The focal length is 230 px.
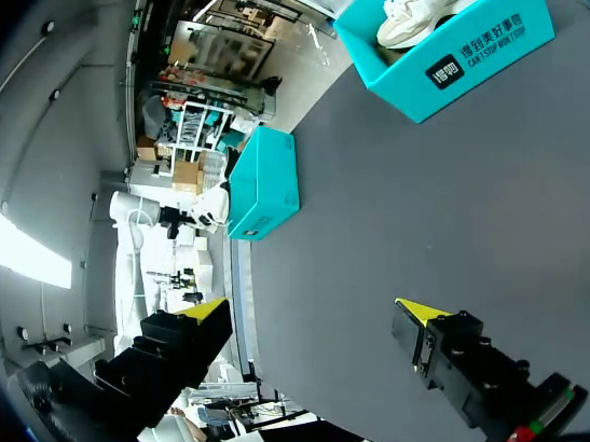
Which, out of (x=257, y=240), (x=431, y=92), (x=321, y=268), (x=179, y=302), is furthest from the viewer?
(x=179, y=302)

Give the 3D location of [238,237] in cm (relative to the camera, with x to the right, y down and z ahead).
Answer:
(-23.0, 6.8, 90.6)

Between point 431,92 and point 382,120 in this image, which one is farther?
point 382,120

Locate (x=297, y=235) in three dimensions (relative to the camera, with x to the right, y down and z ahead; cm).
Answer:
(0.6, 4.5, 69.4)

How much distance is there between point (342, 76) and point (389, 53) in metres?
0.189

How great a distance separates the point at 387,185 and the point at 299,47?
355.2cm

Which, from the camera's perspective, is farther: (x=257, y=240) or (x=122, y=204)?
(x=257, y=240)

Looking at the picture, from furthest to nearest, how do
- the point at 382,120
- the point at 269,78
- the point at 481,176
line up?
1. the point at 269,78
2. the point at 382,120
3. the point at 481,176

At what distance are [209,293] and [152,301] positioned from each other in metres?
0.796

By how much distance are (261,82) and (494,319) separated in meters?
4.089

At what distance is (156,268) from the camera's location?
3.981 m

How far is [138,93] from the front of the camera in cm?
307.2

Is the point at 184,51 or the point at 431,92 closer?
the point at 431,92

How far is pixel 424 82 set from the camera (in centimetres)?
25.2

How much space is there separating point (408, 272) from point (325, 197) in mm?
303

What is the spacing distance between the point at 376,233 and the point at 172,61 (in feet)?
18.123

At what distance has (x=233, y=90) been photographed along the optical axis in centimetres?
294.7

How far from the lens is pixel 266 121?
3.306 meters

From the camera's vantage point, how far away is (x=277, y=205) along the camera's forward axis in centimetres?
65.9

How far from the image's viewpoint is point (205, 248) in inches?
95.55

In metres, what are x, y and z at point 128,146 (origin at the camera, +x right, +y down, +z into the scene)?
(-3.764, -1.650, 3.875)

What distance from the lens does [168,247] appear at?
13.816 feet

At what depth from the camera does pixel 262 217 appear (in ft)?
2.373
